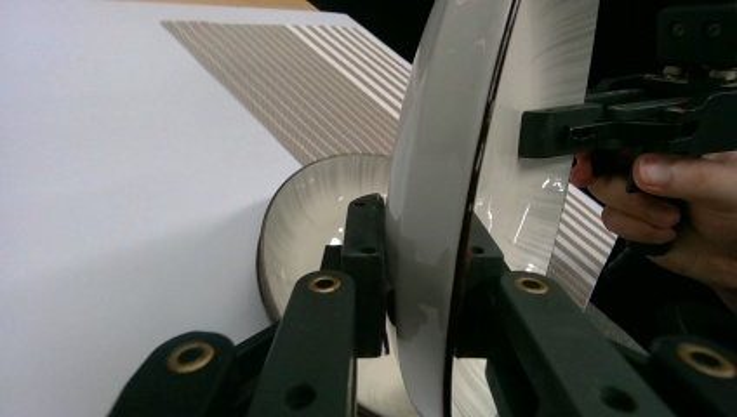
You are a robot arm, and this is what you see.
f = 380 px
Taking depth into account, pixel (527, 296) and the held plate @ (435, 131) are 3.5 cm apart.
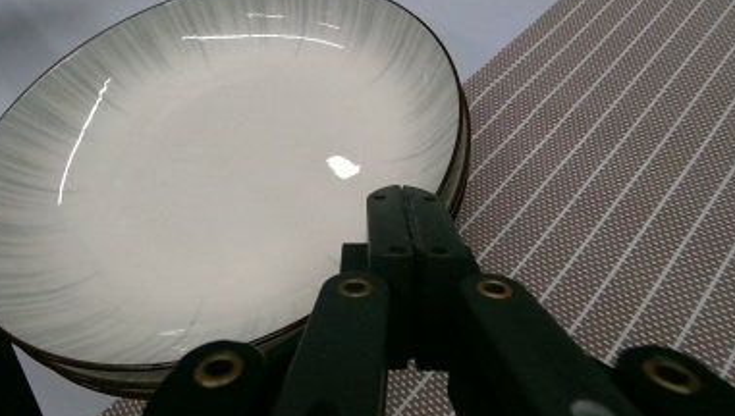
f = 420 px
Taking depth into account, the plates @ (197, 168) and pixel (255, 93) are 4.9 cm apart.
